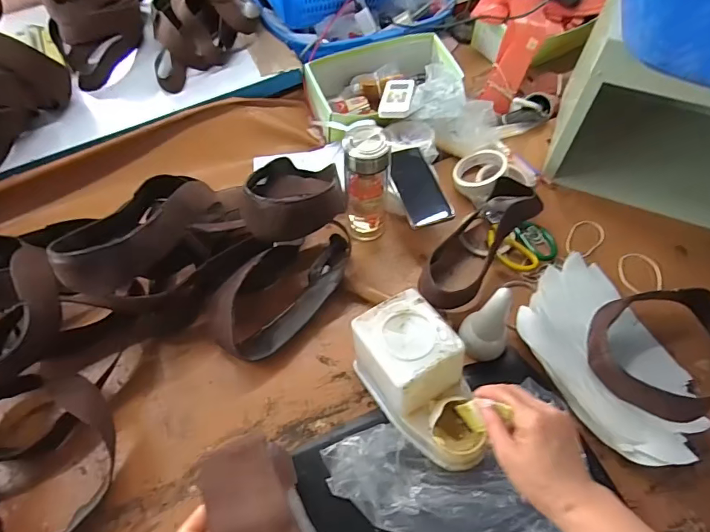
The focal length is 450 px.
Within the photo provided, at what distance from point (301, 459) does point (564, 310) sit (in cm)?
43.7

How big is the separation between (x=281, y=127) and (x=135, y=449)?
0.609 metres

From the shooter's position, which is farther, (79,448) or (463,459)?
(79,448)

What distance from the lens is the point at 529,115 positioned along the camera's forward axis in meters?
0.889

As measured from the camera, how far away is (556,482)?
39.6 centimetres

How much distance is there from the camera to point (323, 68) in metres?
0.924

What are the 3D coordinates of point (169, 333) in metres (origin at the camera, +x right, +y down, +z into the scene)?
(-0.283, 0.103, 0.692)

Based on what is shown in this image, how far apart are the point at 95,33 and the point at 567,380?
40.12 inches

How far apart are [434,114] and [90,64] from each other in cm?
64.5

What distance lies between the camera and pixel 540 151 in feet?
2.846

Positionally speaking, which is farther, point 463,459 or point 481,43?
point 481,43

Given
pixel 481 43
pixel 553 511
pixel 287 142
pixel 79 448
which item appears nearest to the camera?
pixel 553 511

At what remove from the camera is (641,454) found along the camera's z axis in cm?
56.9

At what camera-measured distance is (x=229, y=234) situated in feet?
2.468

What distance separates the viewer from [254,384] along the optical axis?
64.6 centimetres

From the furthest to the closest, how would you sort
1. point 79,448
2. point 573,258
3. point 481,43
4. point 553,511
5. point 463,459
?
point 481,43 → point 573,258 → point 79,448 → point 463,459 → point 553,511

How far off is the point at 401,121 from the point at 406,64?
0.191m

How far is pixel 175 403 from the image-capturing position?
24.98 inches

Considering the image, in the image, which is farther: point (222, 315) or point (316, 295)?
point (316, 295)

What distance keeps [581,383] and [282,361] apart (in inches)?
16.37

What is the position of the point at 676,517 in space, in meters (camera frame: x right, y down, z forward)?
(0.392, 0.307, 0.554)

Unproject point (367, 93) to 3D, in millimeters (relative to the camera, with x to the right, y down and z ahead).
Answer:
(25, -338, 892)

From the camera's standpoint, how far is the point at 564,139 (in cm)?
75.9
